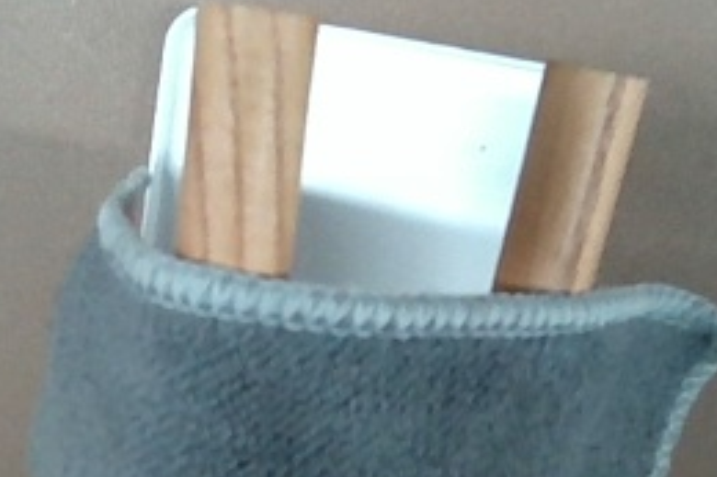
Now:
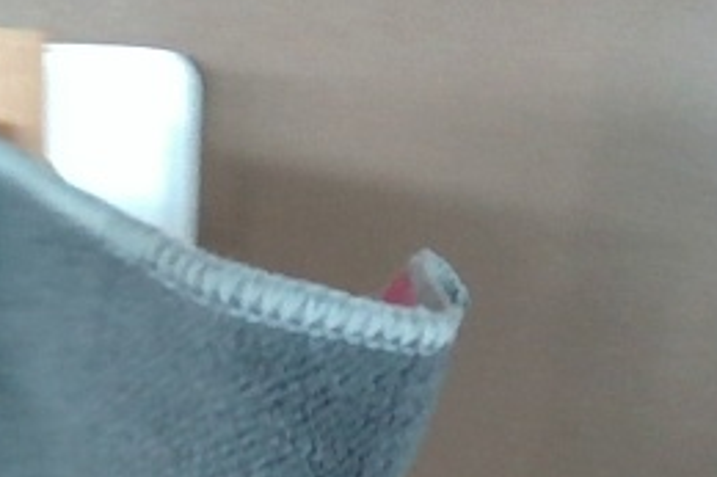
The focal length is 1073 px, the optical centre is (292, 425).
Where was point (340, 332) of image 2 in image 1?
moved
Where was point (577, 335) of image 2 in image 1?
out of view
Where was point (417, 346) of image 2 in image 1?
moved
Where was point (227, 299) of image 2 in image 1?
moved
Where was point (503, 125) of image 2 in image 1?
out of view
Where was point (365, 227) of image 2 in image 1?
out of view
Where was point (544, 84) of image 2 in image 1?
out of view
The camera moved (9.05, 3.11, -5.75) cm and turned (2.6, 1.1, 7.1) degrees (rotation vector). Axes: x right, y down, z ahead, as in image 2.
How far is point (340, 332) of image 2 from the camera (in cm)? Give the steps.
Same point in image 1: it moved, so can't triangulate
Estimated depth ≈ 13.9 cm
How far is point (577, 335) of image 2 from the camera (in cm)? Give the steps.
Same point in image 1: out of view, so can't triangulate
Estimated depth ≈ 33.4 cm
